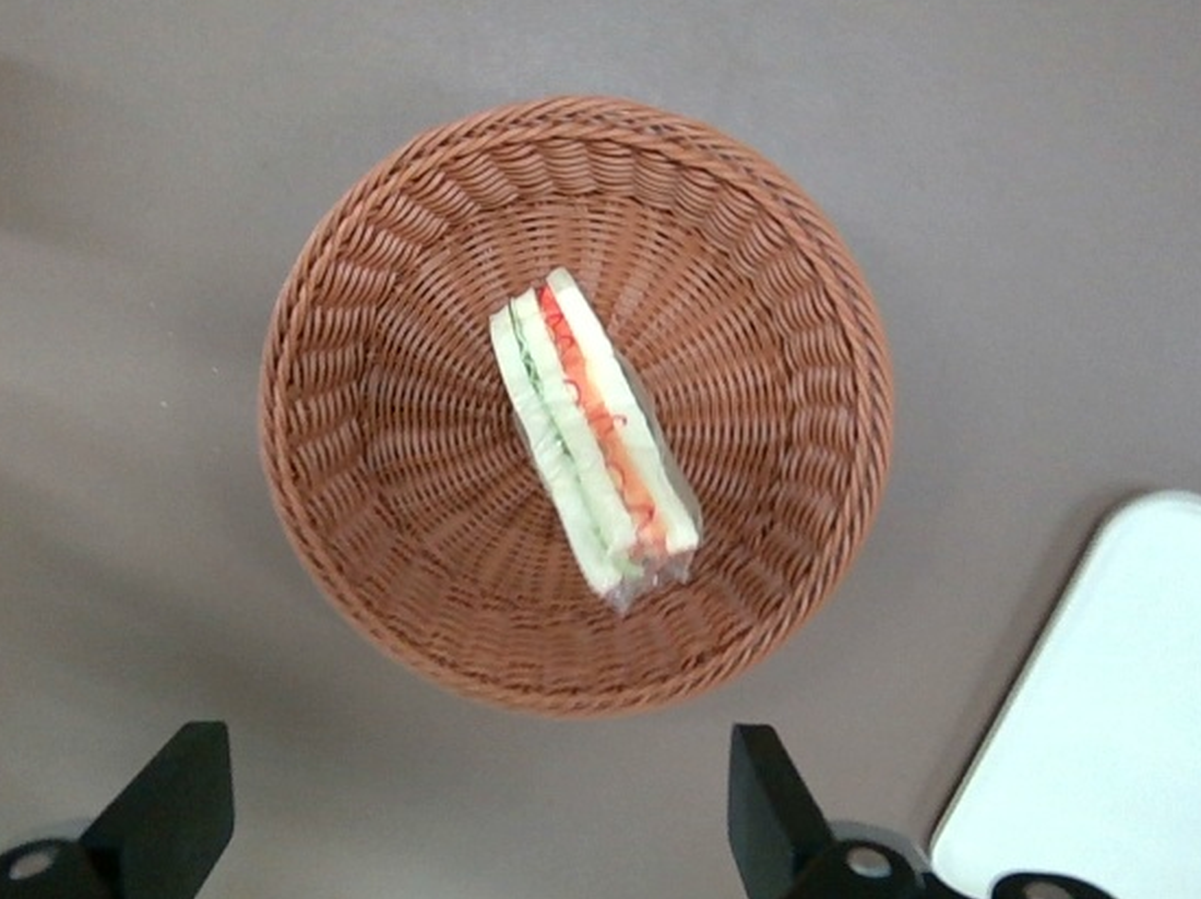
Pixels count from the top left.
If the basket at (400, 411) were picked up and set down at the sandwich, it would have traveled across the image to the right.
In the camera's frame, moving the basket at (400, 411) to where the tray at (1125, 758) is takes 40.2 centimeters right, 19.4 centimeters down and 3.7 centimeters forward.
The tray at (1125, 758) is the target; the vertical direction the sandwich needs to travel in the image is down.
